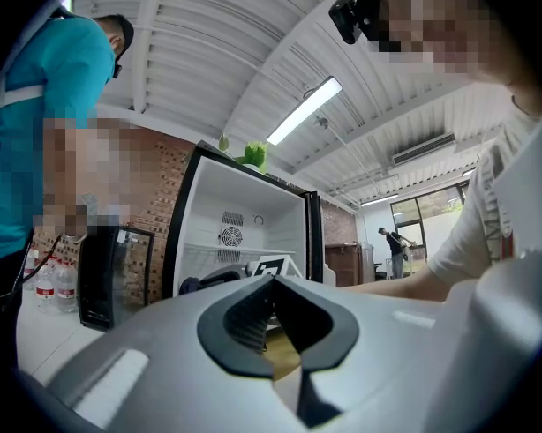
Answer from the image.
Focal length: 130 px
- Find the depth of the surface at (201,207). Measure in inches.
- 17.6 inches.
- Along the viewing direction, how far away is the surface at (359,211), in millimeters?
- 4287 millimeters.
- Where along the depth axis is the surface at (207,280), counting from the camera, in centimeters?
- 24.7 centimeters.
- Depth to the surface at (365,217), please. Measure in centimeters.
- 408.1 centimeters.
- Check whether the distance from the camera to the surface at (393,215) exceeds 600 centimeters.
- No.
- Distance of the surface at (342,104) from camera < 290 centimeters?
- Yes.
